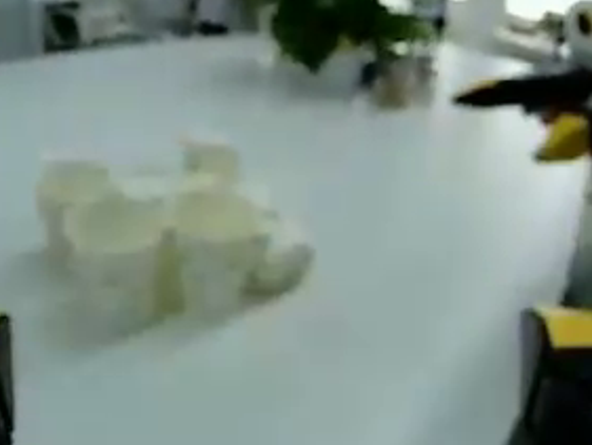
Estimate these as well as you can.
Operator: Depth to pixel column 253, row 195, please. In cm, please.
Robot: I'd say 39.9 centimeters.
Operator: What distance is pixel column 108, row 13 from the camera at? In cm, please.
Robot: 232.4 centimeters or so.
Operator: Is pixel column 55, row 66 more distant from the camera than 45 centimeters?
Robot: yes
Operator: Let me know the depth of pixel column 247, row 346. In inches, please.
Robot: Roughly 12.9 inches.
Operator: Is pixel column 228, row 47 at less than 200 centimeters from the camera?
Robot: yes
